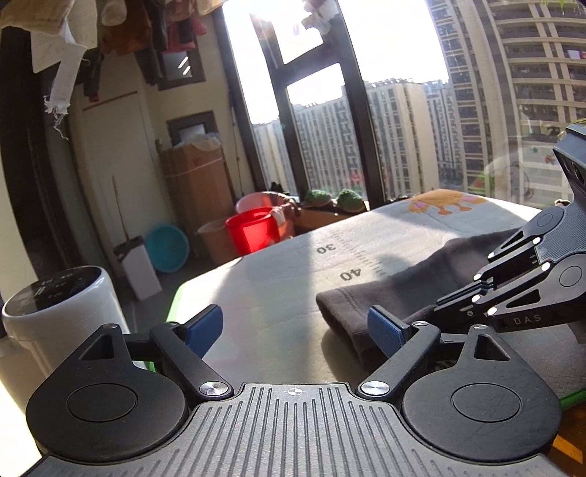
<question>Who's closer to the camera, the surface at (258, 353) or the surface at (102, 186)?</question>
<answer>The surface at (258, 353).</answer>
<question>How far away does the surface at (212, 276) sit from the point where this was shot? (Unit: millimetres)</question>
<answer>465 mm.</answer>
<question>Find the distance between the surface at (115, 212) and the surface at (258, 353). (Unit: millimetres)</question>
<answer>2063 mm.</answer>
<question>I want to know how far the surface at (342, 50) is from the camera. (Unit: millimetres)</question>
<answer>1166 mm.</answer>
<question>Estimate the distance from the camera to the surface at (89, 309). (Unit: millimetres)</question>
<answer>144 mm.</answer>
